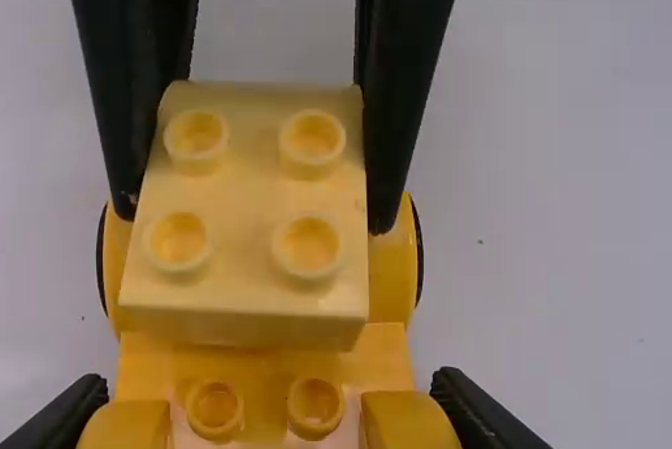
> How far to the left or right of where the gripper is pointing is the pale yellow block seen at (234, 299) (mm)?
5 mm to the left
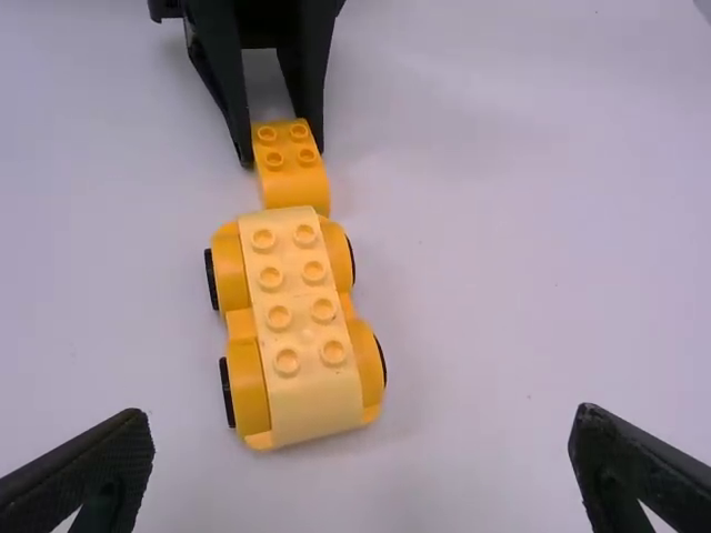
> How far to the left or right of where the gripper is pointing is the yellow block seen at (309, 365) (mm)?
17 mm to the left
